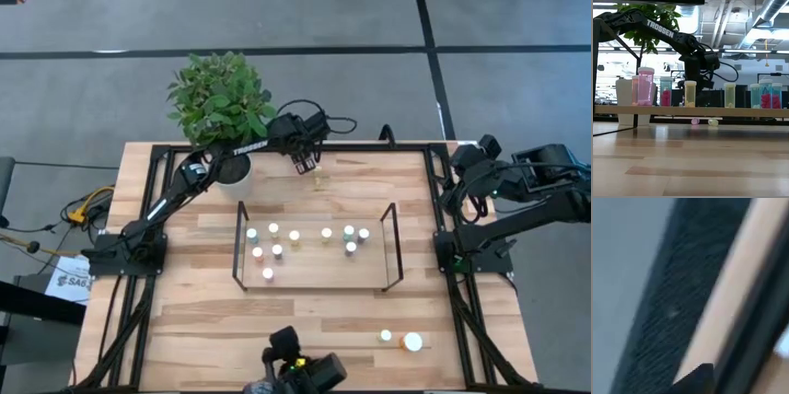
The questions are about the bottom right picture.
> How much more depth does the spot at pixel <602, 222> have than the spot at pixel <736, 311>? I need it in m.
1.4 meters
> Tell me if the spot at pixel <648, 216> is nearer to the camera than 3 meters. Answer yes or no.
Yes
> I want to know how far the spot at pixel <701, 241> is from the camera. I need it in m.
0.5 meters
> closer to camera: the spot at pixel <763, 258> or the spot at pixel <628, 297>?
The spot at pixel <763, 258>
